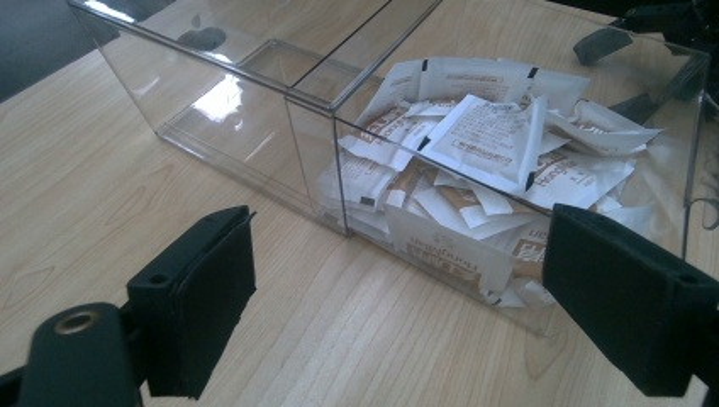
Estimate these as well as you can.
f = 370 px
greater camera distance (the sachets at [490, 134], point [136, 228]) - Point [136, 228].
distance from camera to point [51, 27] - 1.466 m.
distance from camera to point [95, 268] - 0.230 m.
